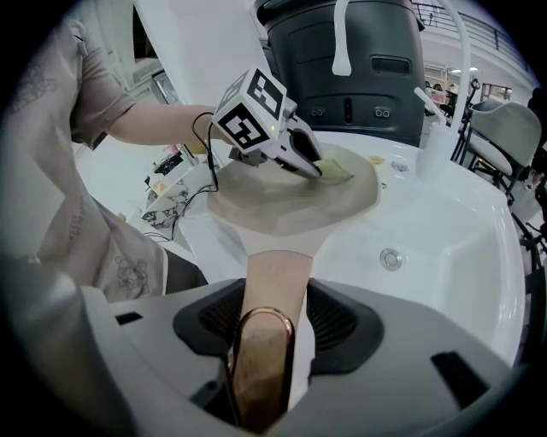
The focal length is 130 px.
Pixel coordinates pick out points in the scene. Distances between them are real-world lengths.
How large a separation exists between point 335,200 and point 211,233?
260 mm

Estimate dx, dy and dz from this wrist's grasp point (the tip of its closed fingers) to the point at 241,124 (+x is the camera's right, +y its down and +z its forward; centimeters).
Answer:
(-3.2, -15.9, 1.9)

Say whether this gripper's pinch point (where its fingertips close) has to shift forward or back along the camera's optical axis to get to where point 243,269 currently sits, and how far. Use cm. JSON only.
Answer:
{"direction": "forward", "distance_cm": 7.7}

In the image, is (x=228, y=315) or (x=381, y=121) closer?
(x=228, y=315)

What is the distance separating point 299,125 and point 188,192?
0.603 m

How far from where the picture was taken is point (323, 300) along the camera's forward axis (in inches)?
3.06

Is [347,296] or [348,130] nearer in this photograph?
[347,296]

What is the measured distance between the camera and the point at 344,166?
25.4 centimetres

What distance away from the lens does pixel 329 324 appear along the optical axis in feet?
0.219

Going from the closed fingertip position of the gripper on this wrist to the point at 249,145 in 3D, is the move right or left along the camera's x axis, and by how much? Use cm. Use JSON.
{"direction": "left", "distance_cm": 2.7}

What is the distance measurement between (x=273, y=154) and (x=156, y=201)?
61.0cm

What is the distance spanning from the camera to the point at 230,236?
8.79 inches

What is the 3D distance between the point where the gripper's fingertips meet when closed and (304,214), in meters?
0.178

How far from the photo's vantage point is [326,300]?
75mm

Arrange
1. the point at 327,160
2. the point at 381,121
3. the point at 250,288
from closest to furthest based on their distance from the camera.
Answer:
the point at 250,288
the point at 327,160
the point at 381,121

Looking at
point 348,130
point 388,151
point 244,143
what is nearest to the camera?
point 244,143

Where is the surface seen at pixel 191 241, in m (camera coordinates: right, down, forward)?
(-0.174, 0.052, 0.236)

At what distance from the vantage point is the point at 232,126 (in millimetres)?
132

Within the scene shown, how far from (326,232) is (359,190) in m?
0.159

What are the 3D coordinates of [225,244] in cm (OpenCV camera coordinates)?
(-8.9, 4.9, 21.6)

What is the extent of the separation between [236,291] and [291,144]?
0.202 meters

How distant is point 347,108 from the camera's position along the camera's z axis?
33.6 centimetres

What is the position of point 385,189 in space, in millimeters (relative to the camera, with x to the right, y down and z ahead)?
(217, -53, 207)

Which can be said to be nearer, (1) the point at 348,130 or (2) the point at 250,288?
(2) the point at 250,288

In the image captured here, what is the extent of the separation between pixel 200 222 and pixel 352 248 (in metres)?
0.299

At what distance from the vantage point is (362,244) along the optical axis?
173 mm

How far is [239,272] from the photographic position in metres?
0.181
